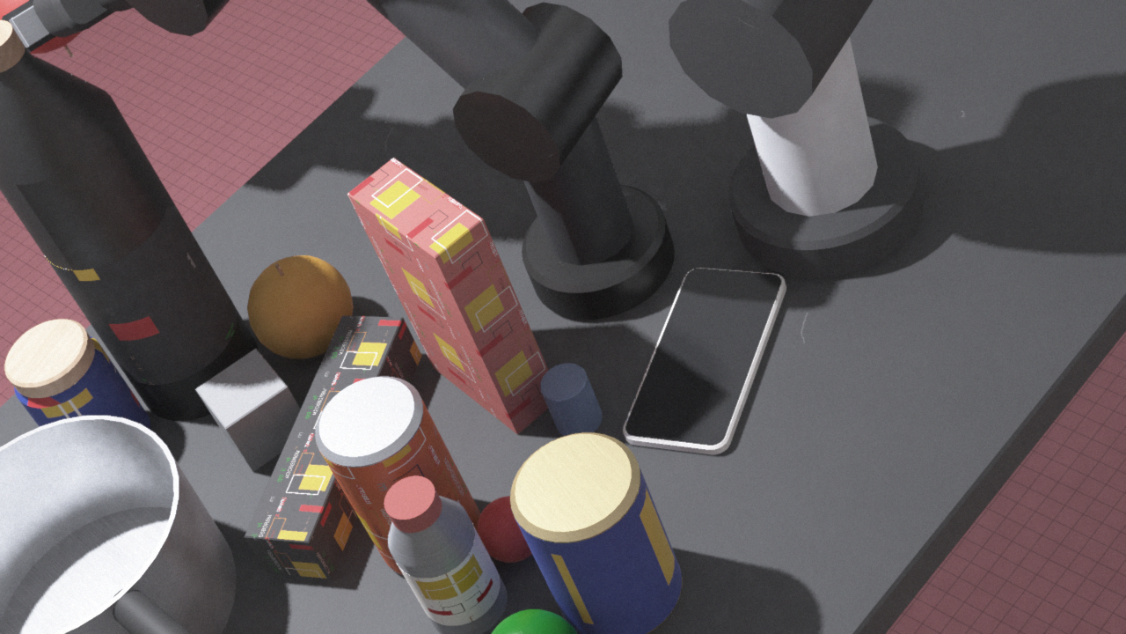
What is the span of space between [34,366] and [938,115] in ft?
2.062

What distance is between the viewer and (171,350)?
4.203 ft

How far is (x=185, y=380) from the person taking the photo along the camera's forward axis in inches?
51.26

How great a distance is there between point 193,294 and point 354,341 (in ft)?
0.358

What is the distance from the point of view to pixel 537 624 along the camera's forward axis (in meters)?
1.070

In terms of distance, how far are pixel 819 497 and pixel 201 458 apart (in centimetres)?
42.6

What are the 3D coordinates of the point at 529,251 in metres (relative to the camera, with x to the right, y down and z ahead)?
(-0.023, -0.044, 1.298)

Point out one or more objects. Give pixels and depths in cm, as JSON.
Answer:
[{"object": "ball", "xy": [502, 532], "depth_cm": 114.6}, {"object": "cube", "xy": [252, 408], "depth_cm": 125.3}]

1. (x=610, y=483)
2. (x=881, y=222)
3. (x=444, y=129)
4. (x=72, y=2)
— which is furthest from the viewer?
(x=444, y=129)

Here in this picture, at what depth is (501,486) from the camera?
1215mm

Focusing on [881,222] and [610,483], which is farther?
[881,222]

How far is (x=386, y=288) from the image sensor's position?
53.71 inches

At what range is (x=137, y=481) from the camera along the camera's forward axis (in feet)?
4.135

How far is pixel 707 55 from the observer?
45.41 inches

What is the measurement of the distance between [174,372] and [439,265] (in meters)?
0.261

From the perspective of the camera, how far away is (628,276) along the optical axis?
4.142 feet

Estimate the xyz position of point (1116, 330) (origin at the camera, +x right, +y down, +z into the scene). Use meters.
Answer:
(0.340, 0.008, 1.188)

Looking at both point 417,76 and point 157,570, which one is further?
point 417,76
